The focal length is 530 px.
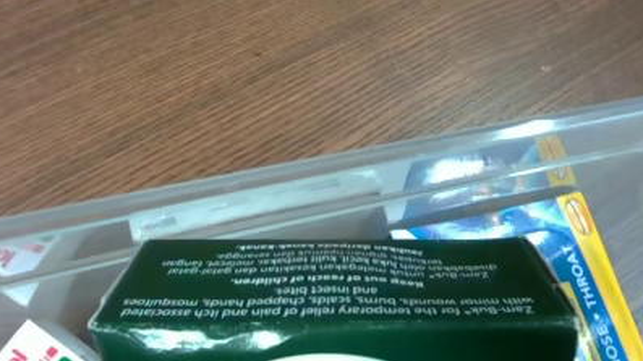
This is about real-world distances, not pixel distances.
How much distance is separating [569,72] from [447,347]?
23.7 centimetres

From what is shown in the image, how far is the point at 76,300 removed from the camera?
0.186 meters

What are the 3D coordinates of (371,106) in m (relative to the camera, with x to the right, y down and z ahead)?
(0.022, -0.033, 0.233)

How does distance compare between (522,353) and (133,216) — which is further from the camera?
(133,216)

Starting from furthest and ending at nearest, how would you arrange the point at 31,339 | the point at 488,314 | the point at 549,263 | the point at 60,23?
the point at 60,23
the point at 549,263
the point at 31,339
the point at 488,314

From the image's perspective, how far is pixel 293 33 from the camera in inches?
9.46

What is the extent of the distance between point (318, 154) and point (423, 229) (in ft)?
0.206

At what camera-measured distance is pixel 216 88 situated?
8.84 inches

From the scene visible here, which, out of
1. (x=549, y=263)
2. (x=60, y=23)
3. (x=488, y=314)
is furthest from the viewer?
(x=60, y=23)

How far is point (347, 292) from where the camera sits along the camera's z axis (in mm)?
68

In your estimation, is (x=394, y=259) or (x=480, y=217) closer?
(x=394, y=259)

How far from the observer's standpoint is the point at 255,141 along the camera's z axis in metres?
0.219

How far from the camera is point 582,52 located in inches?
10.42

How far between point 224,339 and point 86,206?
15.5 cm

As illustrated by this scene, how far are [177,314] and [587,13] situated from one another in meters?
0.284

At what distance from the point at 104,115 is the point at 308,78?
0.086 meters

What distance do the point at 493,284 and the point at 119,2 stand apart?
217 mm

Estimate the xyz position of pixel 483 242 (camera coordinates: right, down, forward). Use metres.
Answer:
(0.024, 0.009, 0.077)

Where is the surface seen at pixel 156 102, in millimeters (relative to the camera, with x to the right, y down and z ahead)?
(-68, -32, 218)

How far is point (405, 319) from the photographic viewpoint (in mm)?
63

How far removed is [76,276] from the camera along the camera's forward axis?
0.189 metres

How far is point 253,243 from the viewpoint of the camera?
0.261ft

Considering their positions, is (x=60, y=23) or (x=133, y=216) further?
(x=60, y=23)
